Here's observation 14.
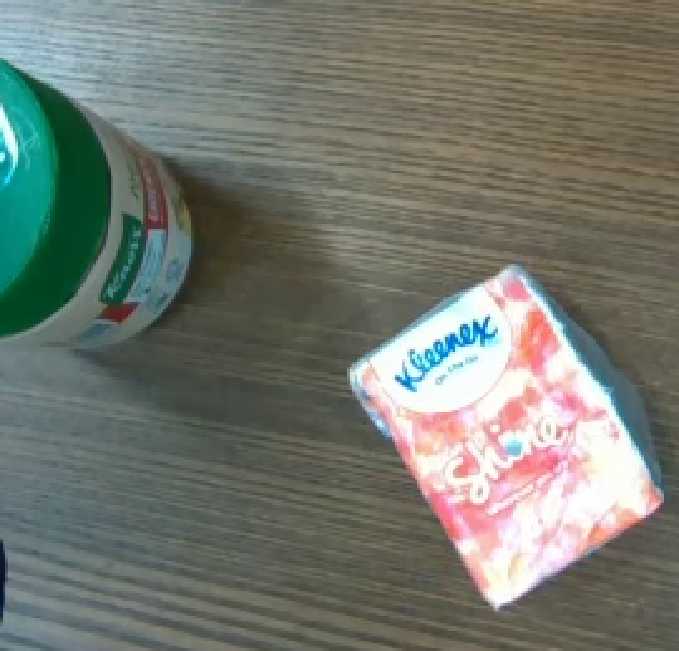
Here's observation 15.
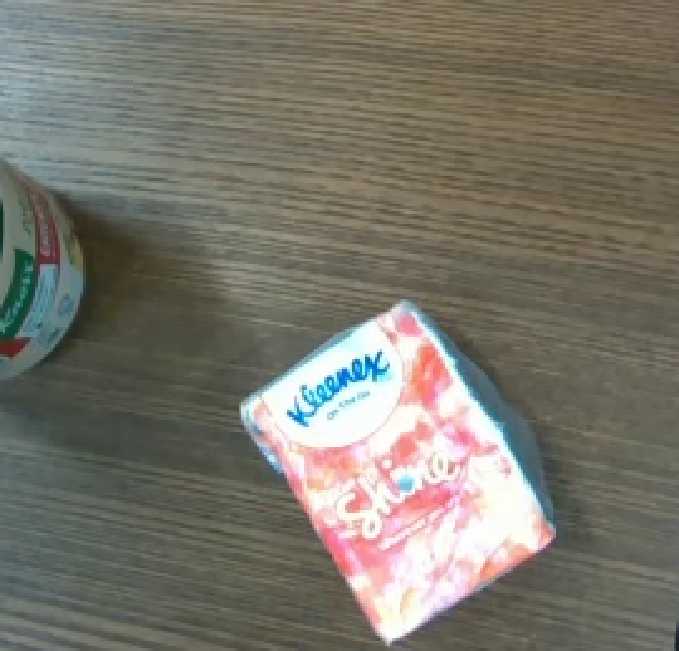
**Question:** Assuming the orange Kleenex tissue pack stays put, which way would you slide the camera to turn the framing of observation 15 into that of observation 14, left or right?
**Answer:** left

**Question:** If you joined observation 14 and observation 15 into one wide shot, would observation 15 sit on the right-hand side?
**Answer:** yes

